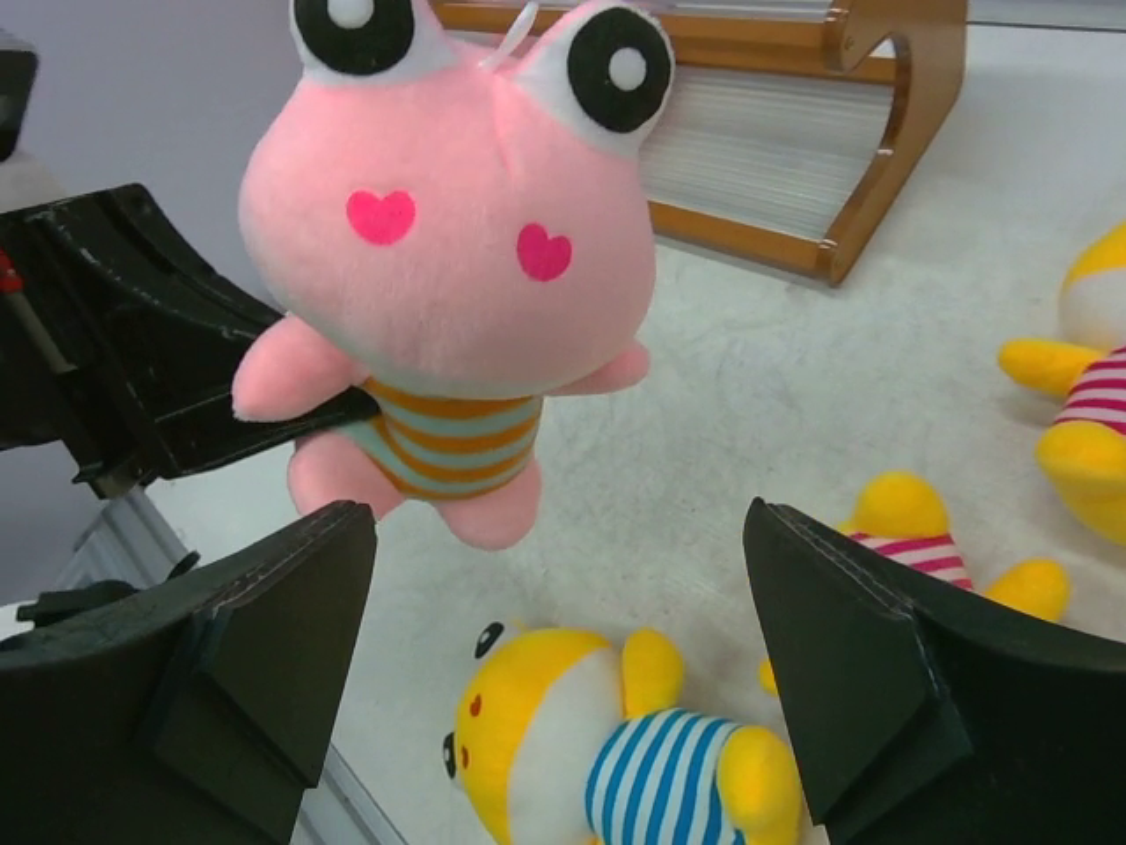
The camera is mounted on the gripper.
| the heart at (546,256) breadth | 1.4 centimeters. |
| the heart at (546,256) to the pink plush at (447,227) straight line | 2.6 centimeters. |
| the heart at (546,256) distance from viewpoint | 17.8 centimeters. |
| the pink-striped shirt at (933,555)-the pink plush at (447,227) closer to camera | The pink plush. |
